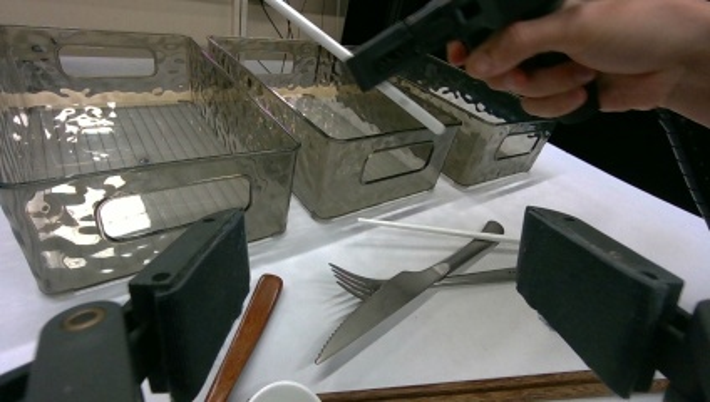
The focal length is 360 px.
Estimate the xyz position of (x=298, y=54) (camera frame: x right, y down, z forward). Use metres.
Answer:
(-0.075, -0.198, 0.487)

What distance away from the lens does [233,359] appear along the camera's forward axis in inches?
7.39

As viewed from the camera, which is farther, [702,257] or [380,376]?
[702,257]

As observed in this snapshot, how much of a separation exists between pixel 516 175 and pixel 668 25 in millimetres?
291

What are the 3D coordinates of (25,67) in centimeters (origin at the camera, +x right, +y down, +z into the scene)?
(-30.7, -12.5, 33.7)

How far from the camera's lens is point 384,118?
1.436ft

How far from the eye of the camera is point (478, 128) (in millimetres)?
364

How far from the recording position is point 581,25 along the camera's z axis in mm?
180

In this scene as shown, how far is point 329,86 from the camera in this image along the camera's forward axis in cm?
51.8

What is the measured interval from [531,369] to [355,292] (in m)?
0.121

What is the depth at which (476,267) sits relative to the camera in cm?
29.7

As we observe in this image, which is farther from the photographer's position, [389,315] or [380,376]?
[389,315]

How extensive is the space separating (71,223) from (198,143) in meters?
0.190

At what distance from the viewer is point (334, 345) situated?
0.656ft

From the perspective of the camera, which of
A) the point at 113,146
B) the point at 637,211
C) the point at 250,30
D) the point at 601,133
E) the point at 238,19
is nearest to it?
the point at 113,146

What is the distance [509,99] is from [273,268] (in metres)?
0.390

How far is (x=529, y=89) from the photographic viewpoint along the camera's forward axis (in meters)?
0.218

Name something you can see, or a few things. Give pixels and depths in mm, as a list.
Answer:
- steel knife (394, 302): 235 mm
